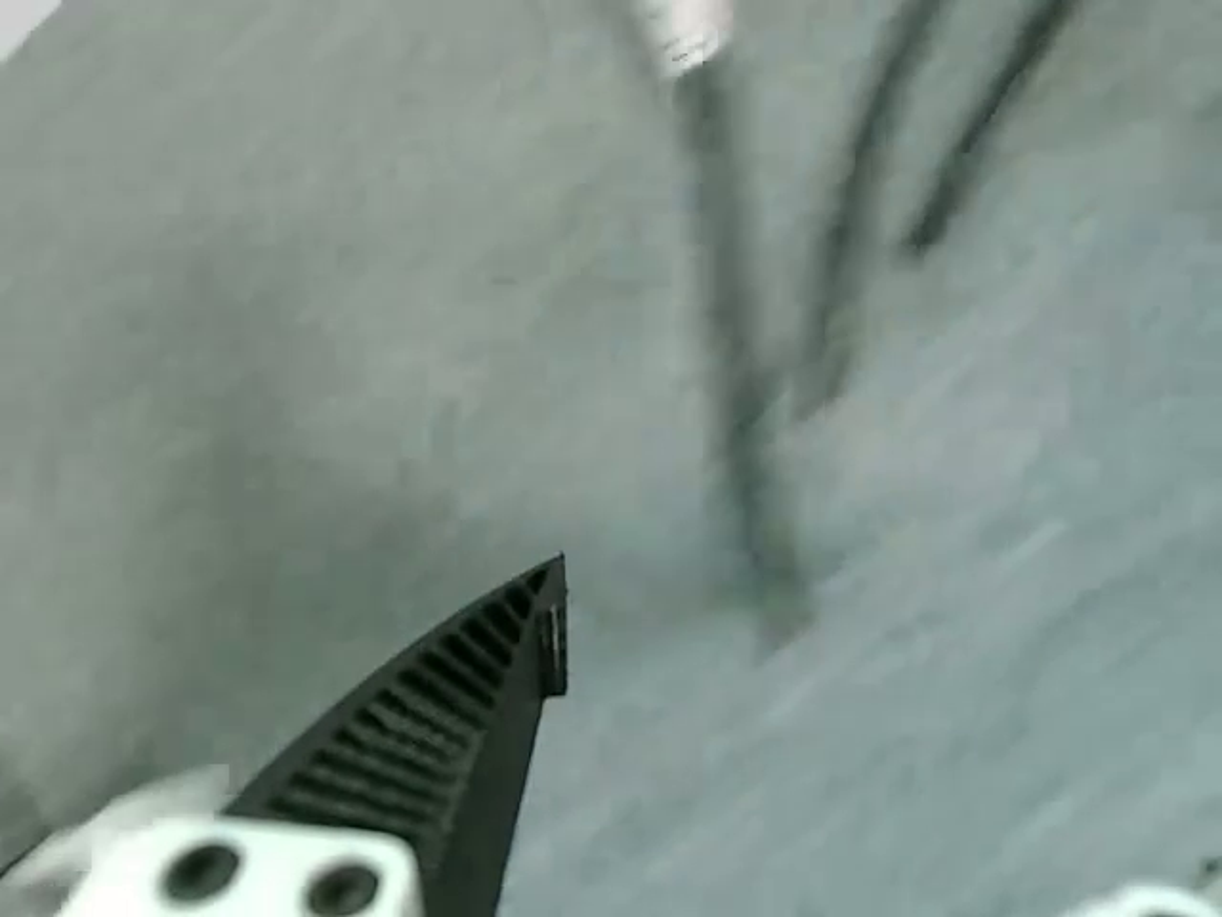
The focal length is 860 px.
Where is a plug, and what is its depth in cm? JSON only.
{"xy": [678, 31], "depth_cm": 19.4}
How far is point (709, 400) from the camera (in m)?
0.197
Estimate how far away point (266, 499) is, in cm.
23.8
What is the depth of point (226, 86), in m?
0.243
